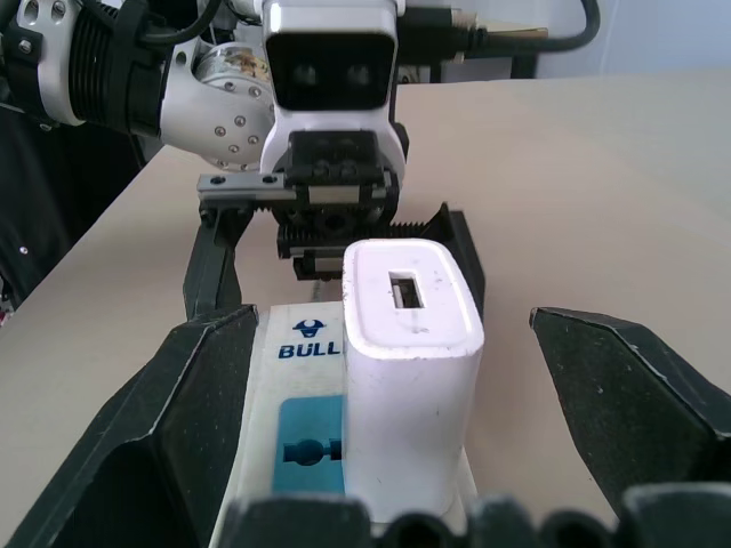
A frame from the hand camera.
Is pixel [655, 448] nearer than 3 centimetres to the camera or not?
no

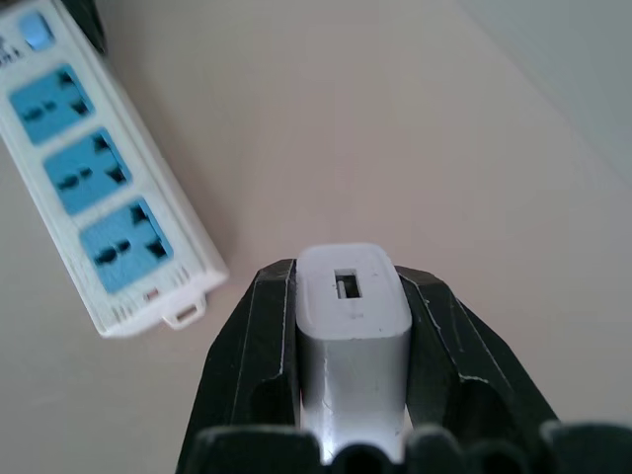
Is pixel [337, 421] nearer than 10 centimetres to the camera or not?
yes

